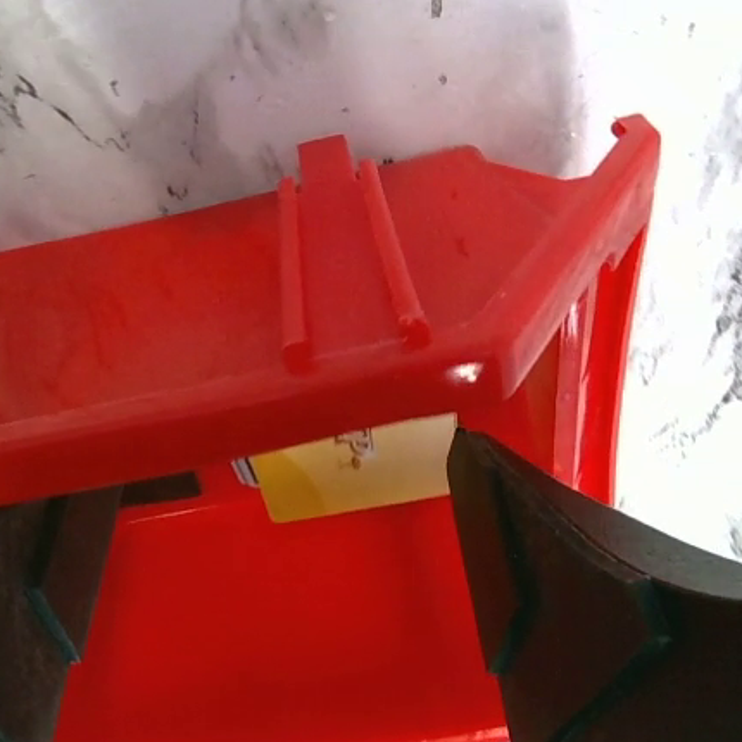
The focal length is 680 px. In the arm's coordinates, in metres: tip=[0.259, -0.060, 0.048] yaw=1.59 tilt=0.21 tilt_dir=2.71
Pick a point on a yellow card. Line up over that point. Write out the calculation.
Yellow card: at (396, 463)
Where the gripper would land: (276, 346)
Offset right in the image ≈ 0.028 m
Offset up in the image ≈ -0.015 m
Image right, in the arm's axes = (cos(yaw), sin(yaw)) = (cos(1.59), sin(1.59)) = (-0.019, 1.000)
Image up, in the arm's axes = (-sin(yaw), cos(yaw)) = (-1.000, -0.019)
Move = offset right * image right + offset up * image up = 0.028 * (-0.019, 1.000) + (-0.015) * (-1.000, -0.019) = (0.014, 0.028) m
Goal = tip + move = (0.259, -0.060) + (0.014, 0.028) = (0.273, -0.032) m
Distance to move = sqrt(0.014^2 + 0.028^2) = 0.031 m
Lined up already (within 0.02 m)? 0.031 >= 0.02, so no
